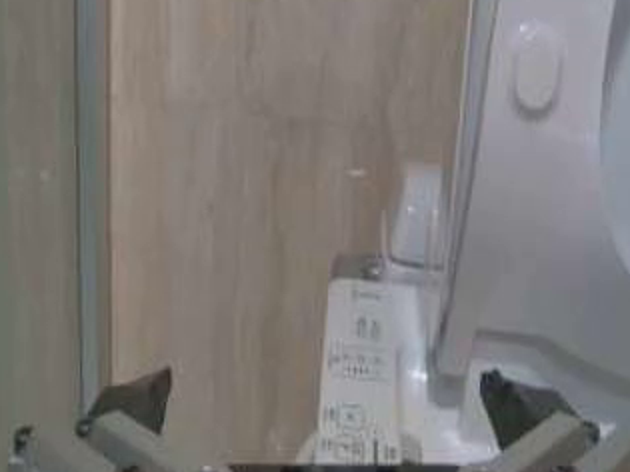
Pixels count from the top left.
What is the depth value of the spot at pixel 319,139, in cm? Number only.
85.4

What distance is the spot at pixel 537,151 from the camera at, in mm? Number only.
463

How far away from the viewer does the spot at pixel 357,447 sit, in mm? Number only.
502

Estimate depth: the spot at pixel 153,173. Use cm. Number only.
87.7

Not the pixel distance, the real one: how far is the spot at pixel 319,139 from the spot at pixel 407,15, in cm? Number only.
16.3

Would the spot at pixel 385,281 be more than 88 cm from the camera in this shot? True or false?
false

